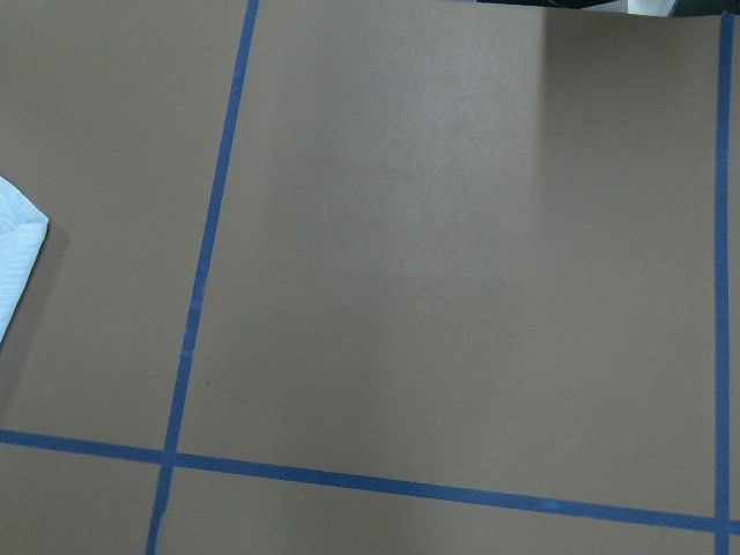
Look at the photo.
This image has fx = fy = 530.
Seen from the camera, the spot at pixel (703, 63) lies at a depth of 43.8 cm.
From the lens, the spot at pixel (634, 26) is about 44.7 cm away.
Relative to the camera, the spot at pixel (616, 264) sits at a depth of 41.1 cm.
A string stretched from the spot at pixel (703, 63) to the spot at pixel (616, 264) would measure 18.9 cm.
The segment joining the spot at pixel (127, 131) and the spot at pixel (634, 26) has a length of 43.5 cm.
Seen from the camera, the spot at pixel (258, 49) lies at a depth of 46.0 cm.
